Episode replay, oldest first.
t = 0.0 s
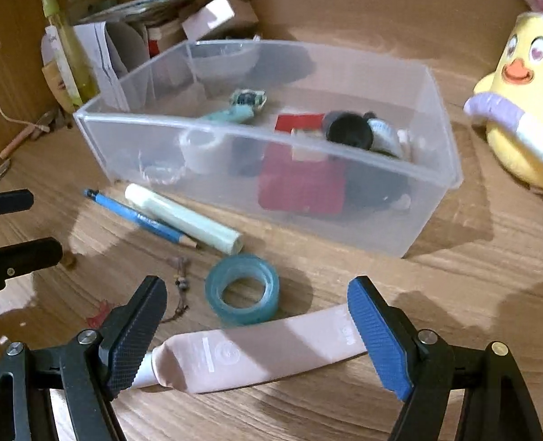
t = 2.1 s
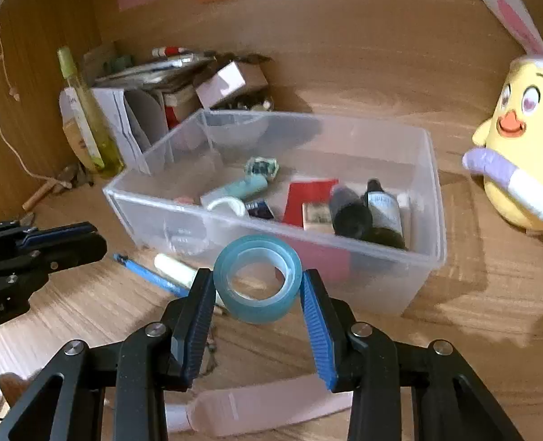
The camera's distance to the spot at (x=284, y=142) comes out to 29.9 cm.
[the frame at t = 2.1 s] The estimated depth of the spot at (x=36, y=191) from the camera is 36.4 cm.
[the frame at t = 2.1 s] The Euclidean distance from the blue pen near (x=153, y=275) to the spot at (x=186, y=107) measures 23.4 cm.
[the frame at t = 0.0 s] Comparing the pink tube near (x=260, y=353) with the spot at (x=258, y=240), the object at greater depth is the spot at (x=258, y=240).
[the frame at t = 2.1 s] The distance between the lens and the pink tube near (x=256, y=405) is 13.9 cm.
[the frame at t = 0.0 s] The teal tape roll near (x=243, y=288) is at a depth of 16.0 cm.
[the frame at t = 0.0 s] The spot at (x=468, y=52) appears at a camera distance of 22.7 cm.
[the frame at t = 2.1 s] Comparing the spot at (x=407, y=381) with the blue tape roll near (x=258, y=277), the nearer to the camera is the spot at (x=407, y=381).
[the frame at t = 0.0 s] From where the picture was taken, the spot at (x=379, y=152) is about 15.8 cm away.
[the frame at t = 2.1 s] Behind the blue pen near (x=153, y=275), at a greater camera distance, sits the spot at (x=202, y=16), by 9.3 cm.
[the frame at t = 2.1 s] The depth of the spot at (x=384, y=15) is 24.2 cm.
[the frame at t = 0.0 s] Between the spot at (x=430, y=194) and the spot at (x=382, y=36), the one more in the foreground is the spot at (x=430, y=194).
